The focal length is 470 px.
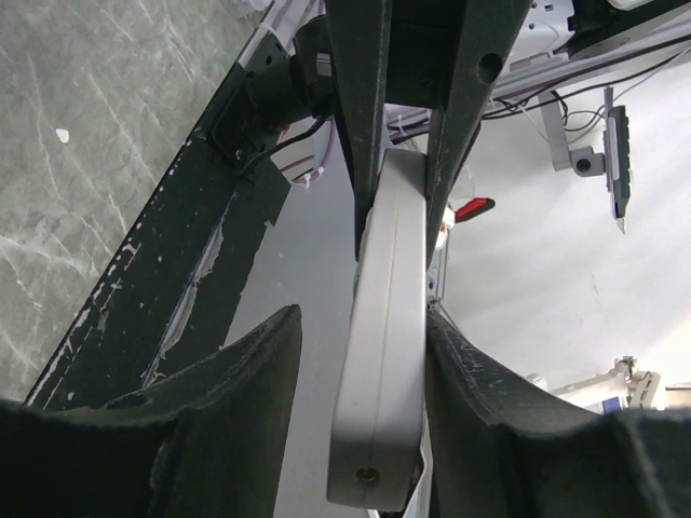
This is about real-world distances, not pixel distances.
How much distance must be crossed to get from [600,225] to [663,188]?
18.1 centimetres

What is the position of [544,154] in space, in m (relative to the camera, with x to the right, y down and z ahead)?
(0.459, -0.240, 1.040)

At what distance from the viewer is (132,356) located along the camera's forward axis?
1.139 feet

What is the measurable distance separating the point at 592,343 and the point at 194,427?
200.7cm

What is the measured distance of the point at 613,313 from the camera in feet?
5.179

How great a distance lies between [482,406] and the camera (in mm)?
72

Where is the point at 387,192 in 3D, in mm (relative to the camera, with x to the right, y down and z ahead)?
(16, -24, 170)

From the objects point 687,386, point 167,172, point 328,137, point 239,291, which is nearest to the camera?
point 167,172

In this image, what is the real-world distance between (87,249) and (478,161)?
936 millimetres

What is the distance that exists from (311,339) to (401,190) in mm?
373

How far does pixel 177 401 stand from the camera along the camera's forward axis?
7.6 cm

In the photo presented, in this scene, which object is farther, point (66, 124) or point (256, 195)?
point (256, 195)

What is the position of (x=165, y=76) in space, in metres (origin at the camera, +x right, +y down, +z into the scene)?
(-0.158, -0.162, 0.423)

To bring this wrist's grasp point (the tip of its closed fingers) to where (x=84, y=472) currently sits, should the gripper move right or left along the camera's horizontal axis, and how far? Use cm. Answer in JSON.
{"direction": "left", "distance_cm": 3.1}

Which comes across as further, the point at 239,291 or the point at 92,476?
the point at 239,291

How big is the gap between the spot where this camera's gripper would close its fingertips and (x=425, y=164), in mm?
74

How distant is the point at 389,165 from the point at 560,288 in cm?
150.2

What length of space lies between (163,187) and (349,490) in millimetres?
347

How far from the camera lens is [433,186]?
0.169m

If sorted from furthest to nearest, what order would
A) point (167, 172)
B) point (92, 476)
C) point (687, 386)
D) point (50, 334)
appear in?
point (687, 386) → point (167, 172) → point (50, 334) → point (92, 476)

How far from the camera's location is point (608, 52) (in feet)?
2.159

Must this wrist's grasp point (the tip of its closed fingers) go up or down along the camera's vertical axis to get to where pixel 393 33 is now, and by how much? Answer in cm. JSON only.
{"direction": "up", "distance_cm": 10.4}

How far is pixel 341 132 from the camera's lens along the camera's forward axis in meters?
0.211

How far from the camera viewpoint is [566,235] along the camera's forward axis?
1.278 meters

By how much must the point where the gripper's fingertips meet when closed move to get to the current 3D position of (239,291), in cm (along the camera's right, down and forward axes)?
(-10.3, 1.2, 29.2)

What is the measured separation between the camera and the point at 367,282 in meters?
0.128

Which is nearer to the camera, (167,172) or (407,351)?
(407,351)
